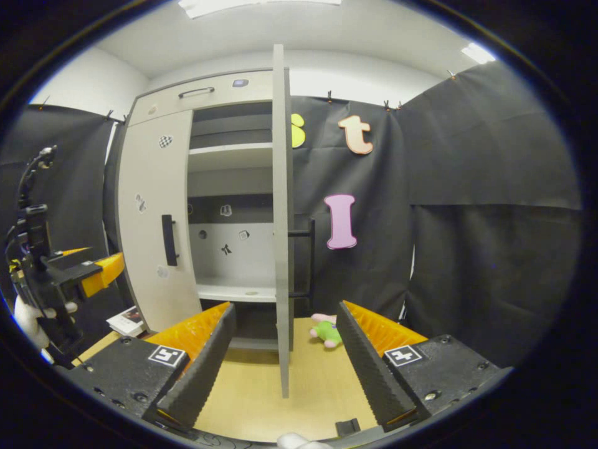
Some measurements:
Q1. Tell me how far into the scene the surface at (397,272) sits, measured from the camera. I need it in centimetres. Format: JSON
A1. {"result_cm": 111.8}

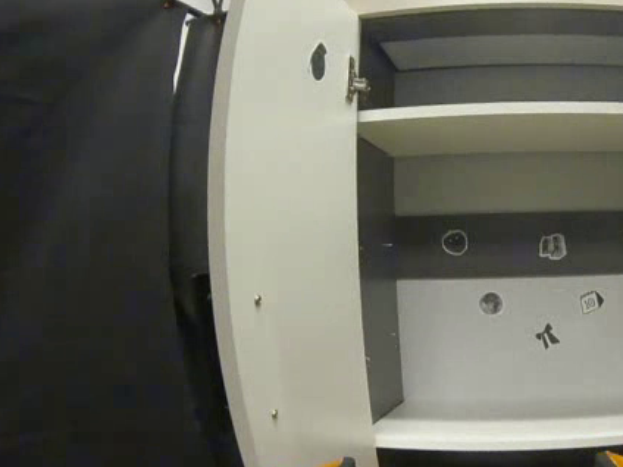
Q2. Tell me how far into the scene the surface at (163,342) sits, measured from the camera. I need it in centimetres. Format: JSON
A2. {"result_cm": 99.2}

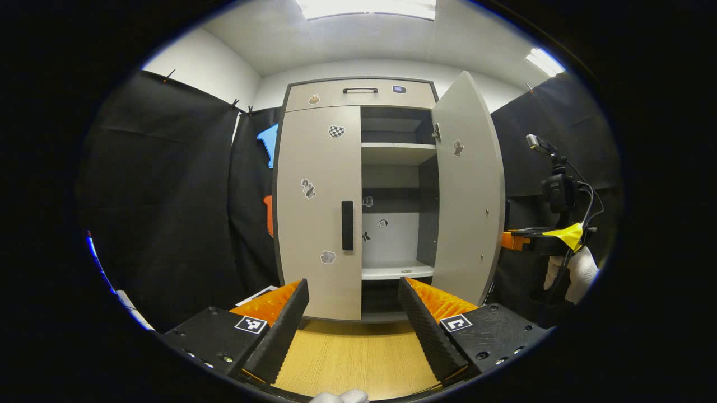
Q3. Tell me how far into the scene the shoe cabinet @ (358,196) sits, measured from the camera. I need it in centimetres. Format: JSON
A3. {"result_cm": 48.2}

